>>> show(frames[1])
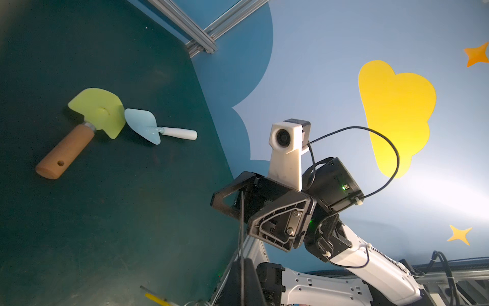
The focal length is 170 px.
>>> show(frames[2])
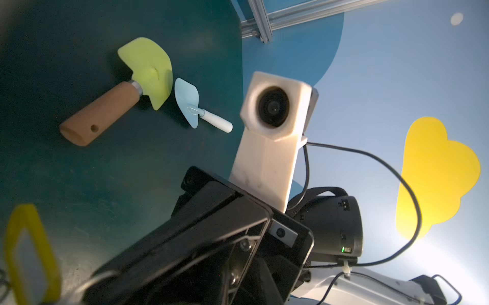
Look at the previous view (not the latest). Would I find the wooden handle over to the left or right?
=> left
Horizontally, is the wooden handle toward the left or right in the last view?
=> left
